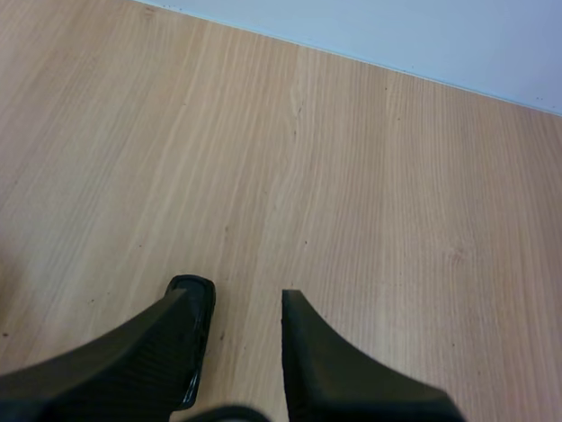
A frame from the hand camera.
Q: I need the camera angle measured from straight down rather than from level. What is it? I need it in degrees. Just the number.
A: 26
